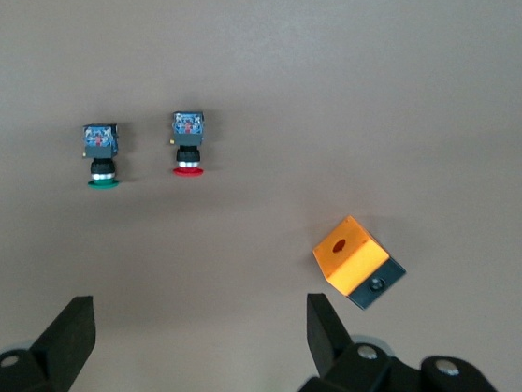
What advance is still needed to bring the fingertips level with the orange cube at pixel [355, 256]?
~9.6 in
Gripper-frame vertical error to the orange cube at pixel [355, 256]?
down: 2.8 in
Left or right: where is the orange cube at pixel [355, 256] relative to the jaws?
right
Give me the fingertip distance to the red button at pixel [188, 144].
~11.1 in
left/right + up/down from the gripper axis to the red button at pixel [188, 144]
left: 1.2 in; up: 2.3 in
